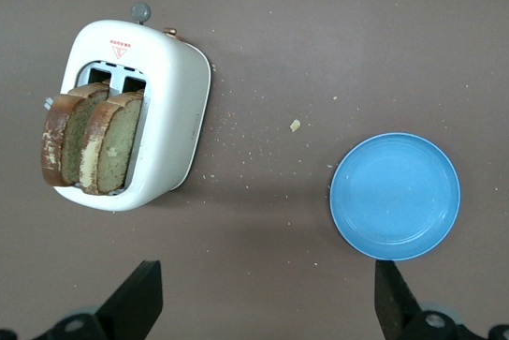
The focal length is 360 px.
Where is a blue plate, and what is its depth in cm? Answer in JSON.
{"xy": [396, 184], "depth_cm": 56.6}
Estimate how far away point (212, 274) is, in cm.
58.9
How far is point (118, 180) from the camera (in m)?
0.404
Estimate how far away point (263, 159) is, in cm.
57.5
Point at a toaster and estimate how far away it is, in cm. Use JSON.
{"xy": [127, 53], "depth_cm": 40.9}
